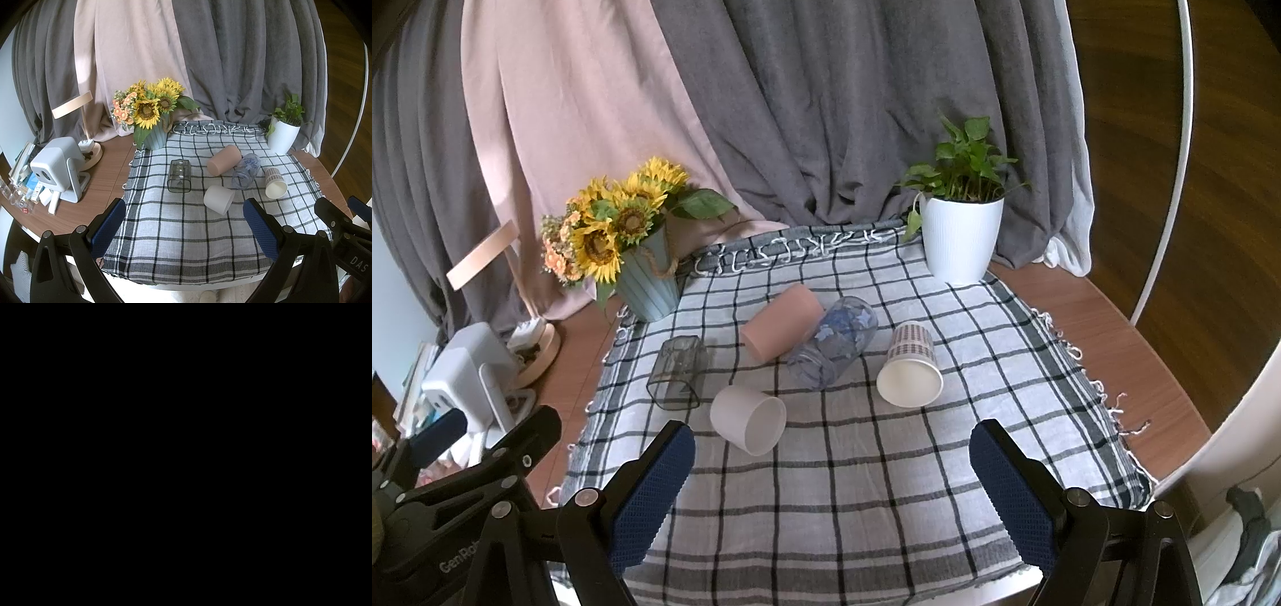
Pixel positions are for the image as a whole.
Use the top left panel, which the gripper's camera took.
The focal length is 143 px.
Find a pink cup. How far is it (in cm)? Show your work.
Pixel: (223, 159)
Opposite edges: (209, 172), (239, 149)
Apparent size = √((239 − 209)² + (172 − 149)²) = 38 px
True size ≈ 12.8 cm
Distance from the camera = focal length × true size / apparent size = 143 × 12.8 / 38 = 48.2 cm
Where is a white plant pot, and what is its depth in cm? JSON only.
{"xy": [282, 136], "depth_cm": 48.1}
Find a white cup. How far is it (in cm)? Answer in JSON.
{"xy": [218, 199], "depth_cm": 32.4}
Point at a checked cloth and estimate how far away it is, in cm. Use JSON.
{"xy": [180, 233], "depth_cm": 31.4}
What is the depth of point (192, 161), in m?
0.52
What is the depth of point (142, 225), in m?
0.33
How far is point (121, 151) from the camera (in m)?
0.59
